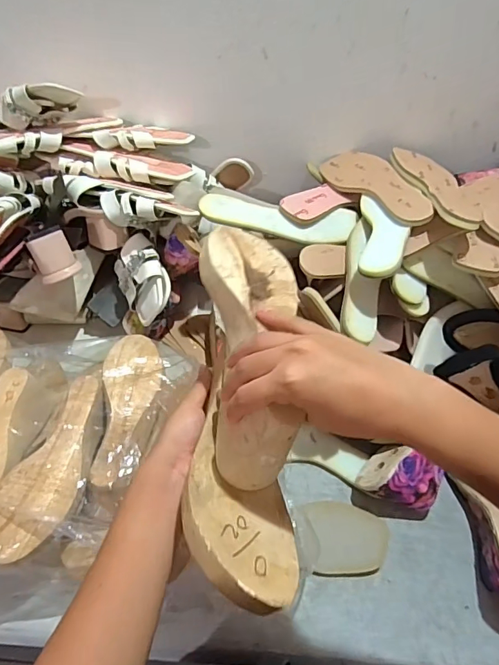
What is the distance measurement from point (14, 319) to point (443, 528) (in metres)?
0.699

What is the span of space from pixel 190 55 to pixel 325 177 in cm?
27.7

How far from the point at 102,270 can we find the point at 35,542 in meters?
0.394

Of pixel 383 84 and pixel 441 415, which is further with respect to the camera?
pixel 383 84

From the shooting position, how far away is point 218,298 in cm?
37.0

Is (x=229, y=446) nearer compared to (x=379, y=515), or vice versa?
(x=229, y=446)

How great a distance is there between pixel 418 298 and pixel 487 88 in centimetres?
34.7

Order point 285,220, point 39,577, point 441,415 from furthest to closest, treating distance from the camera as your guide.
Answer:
point 285,220
point 39,577
point 441,415

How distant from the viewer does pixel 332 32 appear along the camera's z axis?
0.640m

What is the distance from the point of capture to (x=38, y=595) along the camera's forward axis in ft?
1.670

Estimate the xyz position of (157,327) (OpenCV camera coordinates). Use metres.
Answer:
(-0.142, -0.009, 0.701)

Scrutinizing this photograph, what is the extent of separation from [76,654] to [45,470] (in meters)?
0.215

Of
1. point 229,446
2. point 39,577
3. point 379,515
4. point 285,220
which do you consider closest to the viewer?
point 229,446

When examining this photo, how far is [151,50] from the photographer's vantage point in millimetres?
685

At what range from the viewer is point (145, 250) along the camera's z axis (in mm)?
651

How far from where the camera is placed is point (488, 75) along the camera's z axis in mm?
669

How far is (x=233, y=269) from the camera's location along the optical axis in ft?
1.238

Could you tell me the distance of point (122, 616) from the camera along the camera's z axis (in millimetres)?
322

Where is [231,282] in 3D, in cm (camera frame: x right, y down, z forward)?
(-1.5, -4.0, 36.7)

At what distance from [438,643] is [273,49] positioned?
797 mm

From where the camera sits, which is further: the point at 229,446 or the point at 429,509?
the point at 429,509

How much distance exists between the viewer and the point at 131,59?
0.698 meters

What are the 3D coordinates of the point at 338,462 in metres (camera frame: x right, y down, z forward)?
(0.124, 0.181, 0.635)
